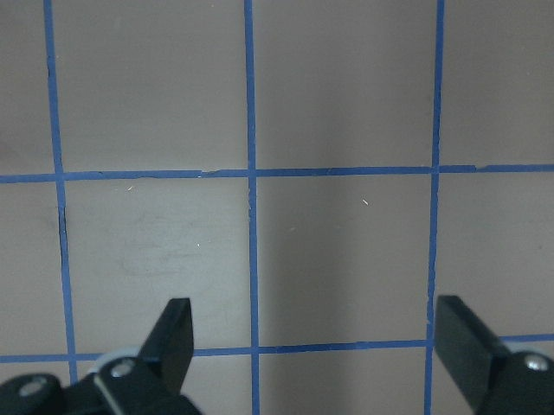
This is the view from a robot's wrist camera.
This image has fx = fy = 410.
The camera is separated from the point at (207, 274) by 20.9 inches.
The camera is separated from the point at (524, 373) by 3.7 inches.
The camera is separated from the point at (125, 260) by 20.5 inches.
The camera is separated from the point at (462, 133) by 20.8 inches.
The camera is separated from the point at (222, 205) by 20.5 inches.
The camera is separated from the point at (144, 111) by 19.8 inches.
